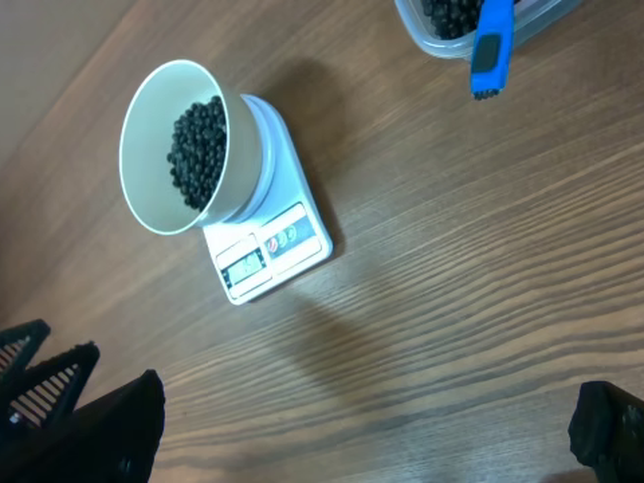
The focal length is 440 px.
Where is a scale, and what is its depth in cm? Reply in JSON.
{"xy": [270, 242], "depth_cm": 46.1}
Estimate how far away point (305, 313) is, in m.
0.46
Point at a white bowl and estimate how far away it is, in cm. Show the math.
Position in the image: (181, 85)
Endpoints: (190, 61), (190, 227)
Apparent span = 227 - 61 = 166 px
Real span ~ 16.5 cm
Distance = focal length * real span / apparent span = 440 * 16.5 / 166 = 43.7 cm
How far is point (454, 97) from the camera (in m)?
0.38
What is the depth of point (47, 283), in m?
0.74
